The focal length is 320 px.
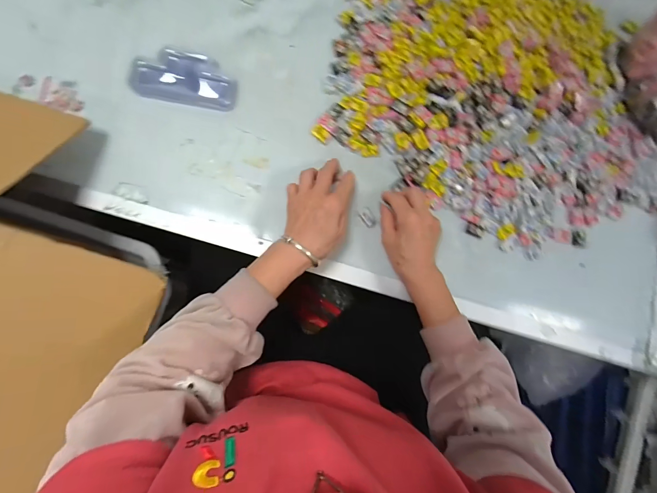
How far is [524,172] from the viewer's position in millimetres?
477

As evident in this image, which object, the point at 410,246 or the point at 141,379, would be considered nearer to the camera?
the point at 141,379

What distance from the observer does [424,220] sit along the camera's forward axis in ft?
1.339

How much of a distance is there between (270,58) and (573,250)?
1.770 feet

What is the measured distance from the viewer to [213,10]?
48.0 centimetres

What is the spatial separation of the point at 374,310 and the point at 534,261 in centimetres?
31.7

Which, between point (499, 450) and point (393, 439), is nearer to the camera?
point (393, 439)

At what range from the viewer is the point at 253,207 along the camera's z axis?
45.4 cm

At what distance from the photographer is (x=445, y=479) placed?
25.8cm

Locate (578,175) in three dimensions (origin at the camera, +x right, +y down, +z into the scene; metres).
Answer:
(0.382, -0.110, 0.497)

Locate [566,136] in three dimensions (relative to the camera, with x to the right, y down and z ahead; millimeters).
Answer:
(361, -168, 492)

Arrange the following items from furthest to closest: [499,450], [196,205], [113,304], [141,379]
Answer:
[196,205]
[113,304]
[499,450]
[141,379]

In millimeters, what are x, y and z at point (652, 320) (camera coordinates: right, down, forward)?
(479, 109, 486)

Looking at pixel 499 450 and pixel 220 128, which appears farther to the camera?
pixel 220 128

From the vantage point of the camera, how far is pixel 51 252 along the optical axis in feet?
1.107

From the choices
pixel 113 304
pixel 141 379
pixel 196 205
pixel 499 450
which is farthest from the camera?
pixel 196 205

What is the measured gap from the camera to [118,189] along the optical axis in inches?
17.10

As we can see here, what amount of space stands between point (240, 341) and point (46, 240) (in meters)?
0.231

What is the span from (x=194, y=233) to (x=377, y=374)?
18.55 inches

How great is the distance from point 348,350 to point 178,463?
1.725ft

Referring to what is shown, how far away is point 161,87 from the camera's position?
0.454 m

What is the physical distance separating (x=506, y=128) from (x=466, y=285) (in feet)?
0.789

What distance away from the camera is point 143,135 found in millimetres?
446
